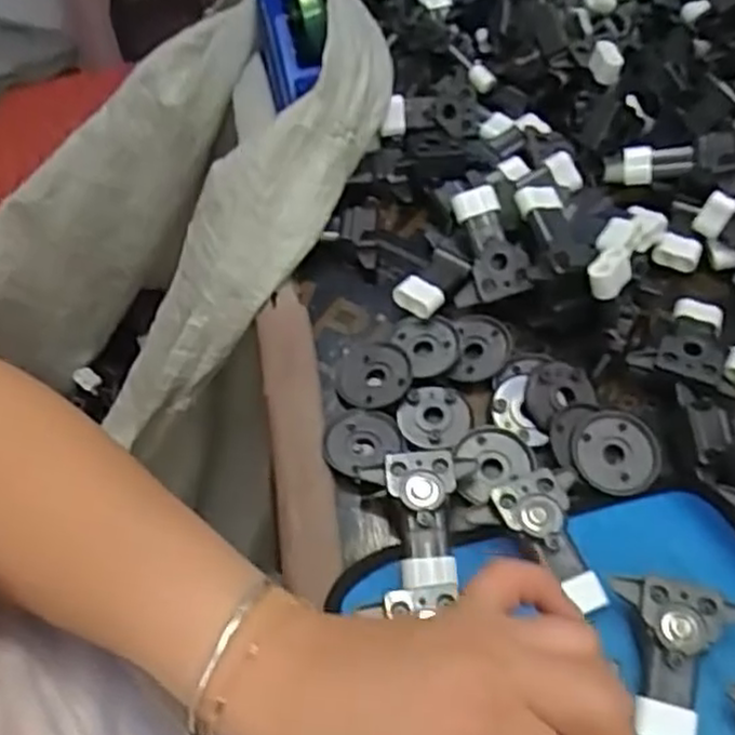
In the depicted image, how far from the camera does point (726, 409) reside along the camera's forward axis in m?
0.394

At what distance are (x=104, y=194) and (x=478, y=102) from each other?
33.0 cm

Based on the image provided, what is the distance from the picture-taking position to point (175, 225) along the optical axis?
68.4 cm

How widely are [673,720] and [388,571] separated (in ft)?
0.438

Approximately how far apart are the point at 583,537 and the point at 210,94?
0.430m

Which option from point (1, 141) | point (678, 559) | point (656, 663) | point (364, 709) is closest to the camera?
point (364, 709)

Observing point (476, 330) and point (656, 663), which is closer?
point (656, 663)

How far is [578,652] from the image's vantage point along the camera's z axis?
0.813ft

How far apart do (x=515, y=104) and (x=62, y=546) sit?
1.394 feet

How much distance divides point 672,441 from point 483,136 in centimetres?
25.4

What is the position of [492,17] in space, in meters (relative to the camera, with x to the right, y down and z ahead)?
(0.092, -0.259, 0.568)

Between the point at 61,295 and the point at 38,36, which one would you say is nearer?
the point at 61,295

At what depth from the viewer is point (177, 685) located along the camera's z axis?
0.262 m

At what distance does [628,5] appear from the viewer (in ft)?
1.790

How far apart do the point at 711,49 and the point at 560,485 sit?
0.296 meters

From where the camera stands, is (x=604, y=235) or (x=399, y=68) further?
(x=399, y=68)

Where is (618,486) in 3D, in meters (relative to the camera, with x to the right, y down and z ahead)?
(0.125, 0.060, 0.384)

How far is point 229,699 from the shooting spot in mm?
241

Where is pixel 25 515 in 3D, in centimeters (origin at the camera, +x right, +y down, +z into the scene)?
(-12.9, 5.6, 29.0)

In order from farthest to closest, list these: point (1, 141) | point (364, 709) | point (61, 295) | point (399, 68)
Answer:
point (1, 141)
point (61, 295)
point (399, 68)
point (364, 709)

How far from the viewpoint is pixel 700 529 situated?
368 millimetres

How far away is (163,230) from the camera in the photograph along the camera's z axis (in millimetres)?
689

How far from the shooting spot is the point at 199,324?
0.485m
